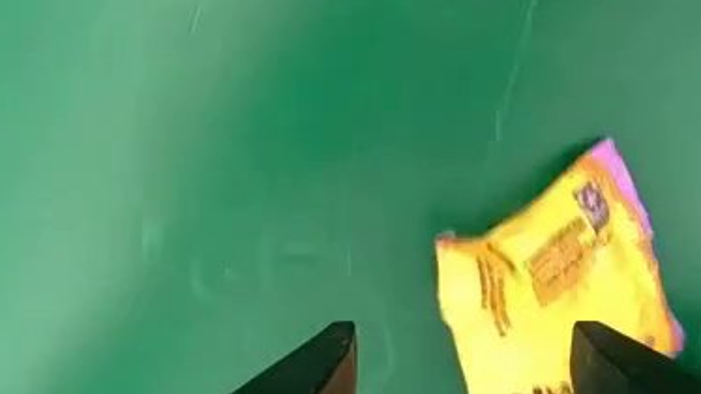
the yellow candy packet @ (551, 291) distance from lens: 6.2 in
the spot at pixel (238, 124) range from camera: 6.1 in
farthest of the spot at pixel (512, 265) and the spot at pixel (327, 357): the spot at pixel (512, 265)
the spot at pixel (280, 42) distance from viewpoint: 5.9 in
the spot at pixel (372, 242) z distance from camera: 6.6 in
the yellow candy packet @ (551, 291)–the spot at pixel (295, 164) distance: 3.0 in
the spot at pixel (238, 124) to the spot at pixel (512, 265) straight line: 3.1 in
